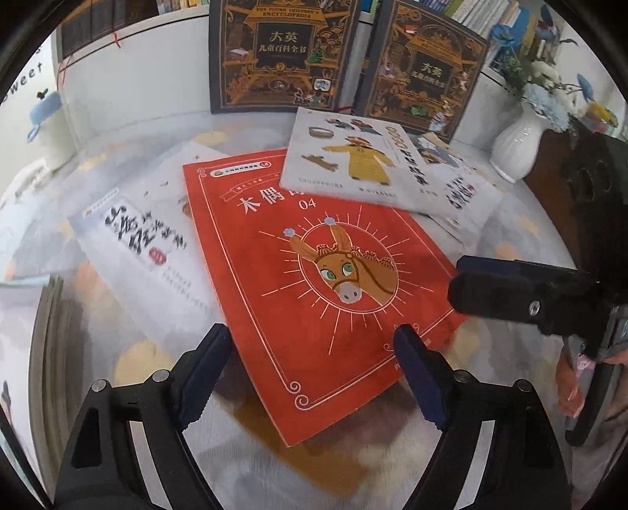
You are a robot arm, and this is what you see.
point (294, 212) camera distance (inches): 7
measured depth of point (322, 101) (inches): 12
point (294, 212) distance from point (290, 123) (inches): 8
point (153, 312) depth (from camera) (inches): 5
range to point (420, 114) (inches): 13
point (290, 123)-point (386, 398) closer to camera: point (386, 398)
distance from camera to point (112, 189) (inches): 7
straight-line distance point (420, 114) to point (386, 398) (inches): 16
